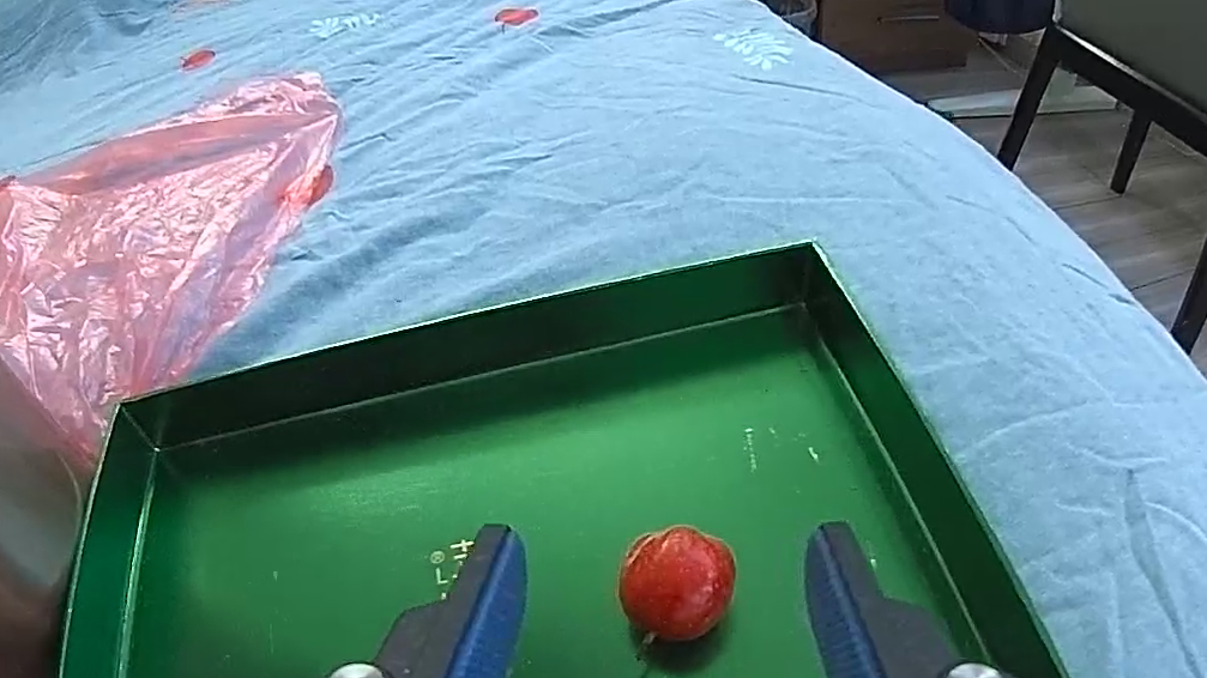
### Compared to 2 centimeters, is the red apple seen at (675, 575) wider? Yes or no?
Yes.

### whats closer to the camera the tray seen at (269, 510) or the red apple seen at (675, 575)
The red apple.

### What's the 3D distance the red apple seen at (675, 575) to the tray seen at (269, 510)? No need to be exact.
16 centimeters.

